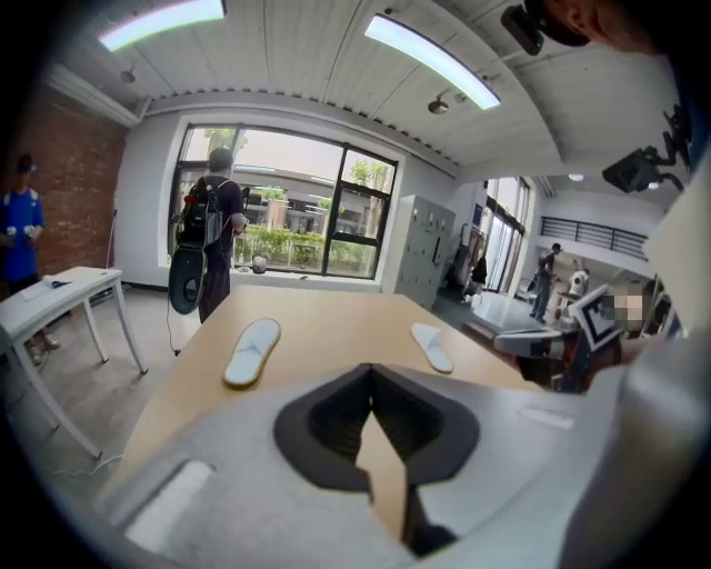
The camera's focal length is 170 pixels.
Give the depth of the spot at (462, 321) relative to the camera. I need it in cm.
about 229.6 cm
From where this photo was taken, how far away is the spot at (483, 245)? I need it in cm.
about 292.3 cm
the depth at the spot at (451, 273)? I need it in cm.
about 295.3 cm
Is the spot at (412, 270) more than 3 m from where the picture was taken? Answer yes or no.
no
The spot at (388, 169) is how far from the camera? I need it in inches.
about 98.0 in
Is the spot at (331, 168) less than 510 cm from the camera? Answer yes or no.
yes
